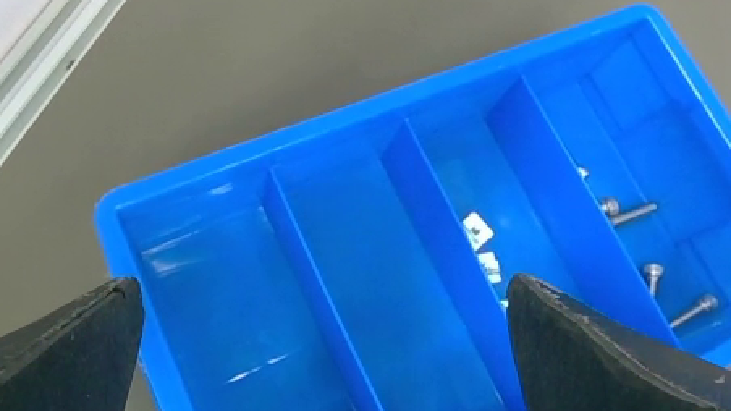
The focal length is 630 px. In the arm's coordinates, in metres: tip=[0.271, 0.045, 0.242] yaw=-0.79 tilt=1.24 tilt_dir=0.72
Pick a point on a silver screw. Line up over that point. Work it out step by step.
Silver screw: pixel (707, 301)
Spot straight below the gripper: (257, 385)
Offset right in the picture ≈ 0.285 m
Offset up in the picture ≈ 0.055 m
Picture right, in the arm's axes = (cos(yaw), sin(yaw)) = (cos(-0.79), sin(-0.79)) = (0.704, -0.710)
Picture up, in the arm's axes = (-sin(yaw), cos(yaw)) = (0.710, 0.704)
Move = offset right × picture right + offset up × picture up = 0.285 × (0.704, -0.710) + 0.055 × (0.710, 0.704) = (0.240, -0.164) m
Target = tip + move = (0.271, 0.045) + (0.240, -0.164) = (0.511, -0.119) m
Length of the move = √(0.240² + (-0.164)²) = 0.291 m
Already lined up (within 0.02 m)? 0.291 ≥ 0.02, so no
